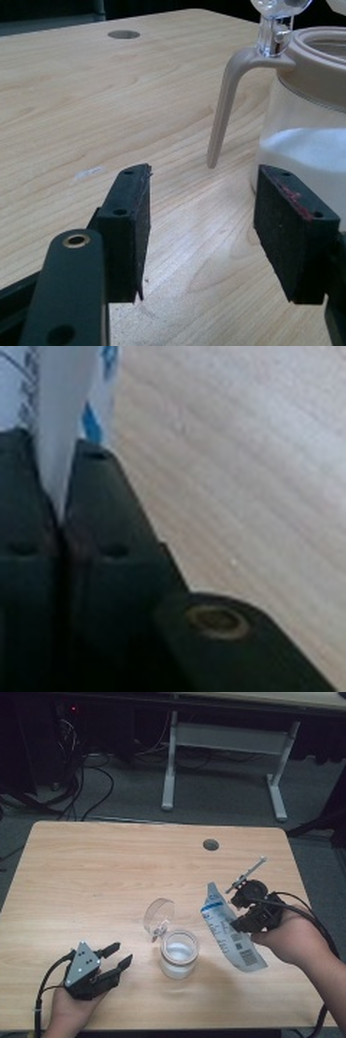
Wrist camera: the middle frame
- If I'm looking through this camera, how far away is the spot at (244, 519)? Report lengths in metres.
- Roughly 0.268 metres from the viewpoint.
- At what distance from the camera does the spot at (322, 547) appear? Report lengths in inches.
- Estimated at 10.9 inches.
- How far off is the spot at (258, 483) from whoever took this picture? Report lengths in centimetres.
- I'd say 26.9 centimetres.
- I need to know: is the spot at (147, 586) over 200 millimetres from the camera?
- no
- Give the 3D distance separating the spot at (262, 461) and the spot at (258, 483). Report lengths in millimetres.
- Around 7 millimetres.
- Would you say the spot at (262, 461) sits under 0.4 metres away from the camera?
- yes
